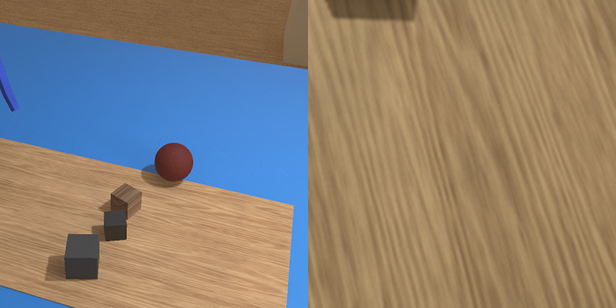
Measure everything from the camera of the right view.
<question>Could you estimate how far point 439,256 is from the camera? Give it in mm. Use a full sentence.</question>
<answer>Along the camera's viewing axis, point 439,256 is 265 mm out.</answer>
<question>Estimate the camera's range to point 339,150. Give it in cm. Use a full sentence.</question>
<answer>Along the camera's viewing axis, point 339,150 is 28.2 cm out.</answer>
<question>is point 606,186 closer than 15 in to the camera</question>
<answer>Yes</answer>
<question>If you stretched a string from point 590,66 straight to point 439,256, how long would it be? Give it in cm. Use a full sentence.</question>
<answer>distance from point 590,66 to point 439,256 is roughly 8.6 cm</answer>
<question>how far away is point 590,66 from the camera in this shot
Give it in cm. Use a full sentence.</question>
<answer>Measured from the camera, point 590,66 is 28.6 cm away.</answer>
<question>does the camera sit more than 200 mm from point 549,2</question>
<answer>Yes</answer>
